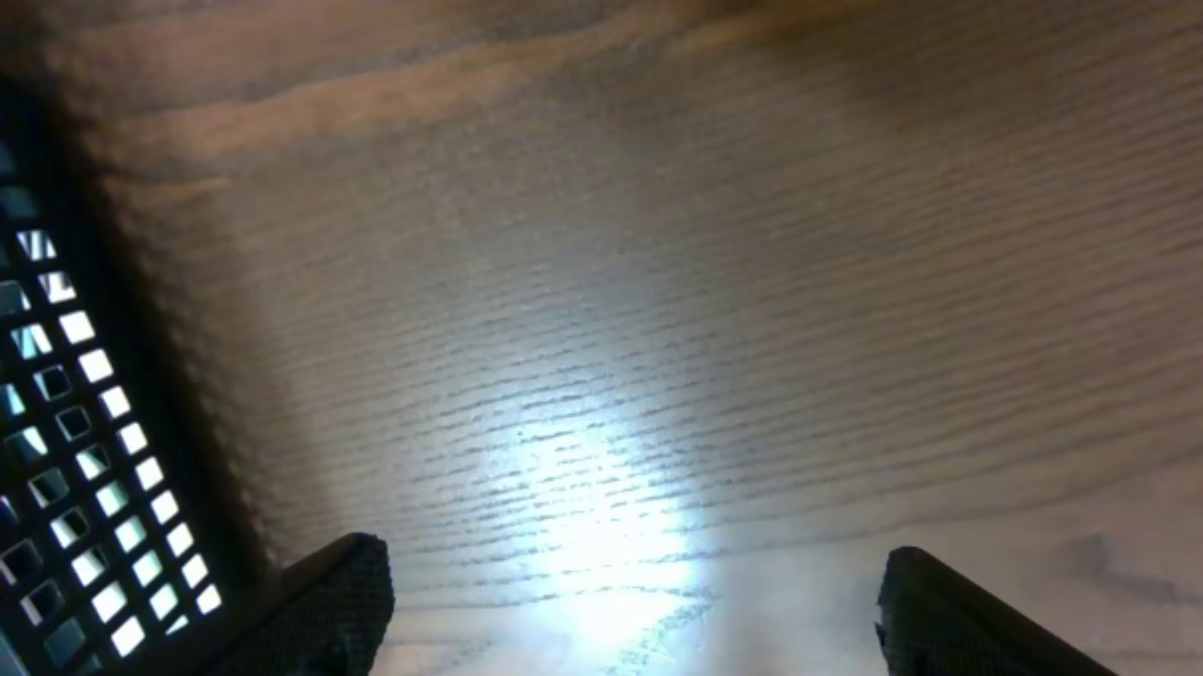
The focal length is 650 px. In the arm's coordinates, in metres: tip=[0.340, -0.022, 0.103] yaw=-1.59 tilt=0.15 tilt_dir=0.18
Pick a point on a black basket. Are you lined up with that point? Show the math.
Black basket: at (126, 555)
Where the gripper would land: (643, 364)
Offset right in the picture ~ -0.149 m
Offset up in the picture ~ -0.049 m
Picture right, in the arm's axes = (cos(yaw), sin(yaw)) = (cos(-1.59), sin(-1.59)) = (-0.019, -1.000)
Picture up, in the arm's axes = (-sin(yaw), cos(yaw)) = (1.000, -0.019)
Move = offset right * picture right + offset up * picture up = -0.149 * (-0.019, -1.000) + (-0.049) * (1.000, -0.019) = (-0.046, 0.150) m
Target = tip + move = (0.340, -0.022) + (-0.046, 0.150) = (0.294, 0.128) m
Distance to move = sqrt((-0.046)**2 + 0.150**2) = 0.157 m
Lined up (within 0.02 m)? 0.157 >= 0.02, so no
